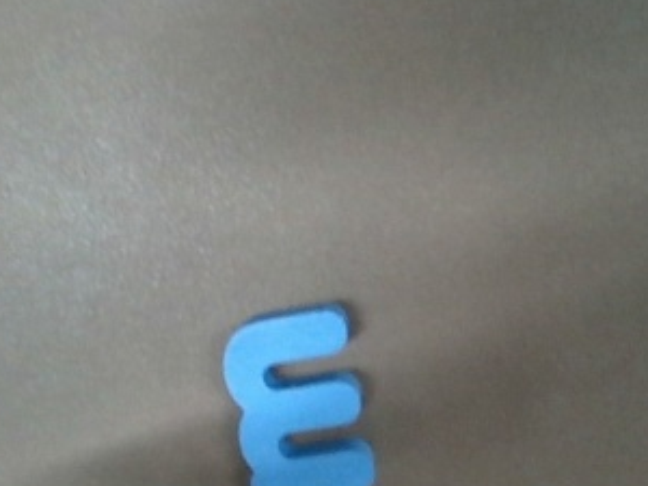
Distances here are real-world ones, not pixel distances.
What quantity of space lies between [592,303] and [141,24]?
96 mm

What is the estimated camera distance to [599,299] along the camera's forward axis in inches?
6.09

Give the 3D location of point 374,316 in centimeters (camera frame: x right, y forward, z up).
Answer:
(1.0, 15.9, -1.4)

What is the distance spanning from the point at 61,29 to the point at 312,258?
0.201ft

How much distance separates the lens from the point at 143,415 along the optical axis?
165 mm

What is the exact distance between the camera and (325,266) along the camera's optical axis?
0.16 metres

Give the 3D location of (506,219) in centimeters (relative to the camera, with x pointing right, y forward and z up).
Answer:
(3.3, 15.4, 0.4)

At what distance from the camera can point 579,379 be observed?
157mm

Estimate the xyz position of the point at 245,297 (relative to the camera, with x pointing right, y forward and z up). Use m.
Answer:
(-0.015, 0.160, -0.011)

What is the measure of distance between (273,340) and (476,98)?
5.7cm

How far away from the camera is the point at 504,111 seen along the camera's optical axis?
0.15 meters

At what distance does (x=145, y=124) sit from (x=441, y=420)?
0.08 m

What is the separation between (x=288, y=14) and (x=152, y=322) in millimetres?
62

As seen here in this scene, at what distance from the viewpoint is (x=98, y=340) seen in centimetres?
16.3

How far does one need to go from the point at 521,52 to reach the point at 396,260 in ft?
0.14

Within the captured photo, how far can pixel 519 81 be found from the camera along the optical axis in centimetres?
15.1

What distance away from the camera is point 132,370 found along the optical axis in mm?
164

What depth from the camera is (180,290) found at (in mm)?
161
